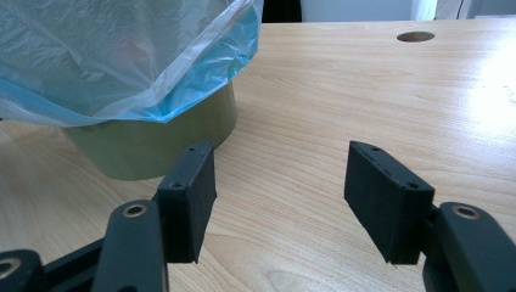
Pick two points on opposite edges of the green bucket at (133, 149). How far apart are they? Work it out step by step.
Actual size ≈ 14.0 cm
Opposite edges: (89, 158), (235, 118)
Size in the image = √((235 - 89)² + (158 - 118)²) = 151 px
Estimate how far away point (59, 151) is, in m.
0.314
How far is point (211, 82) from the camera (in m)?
0.196
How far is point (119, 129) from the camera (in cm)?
20.7
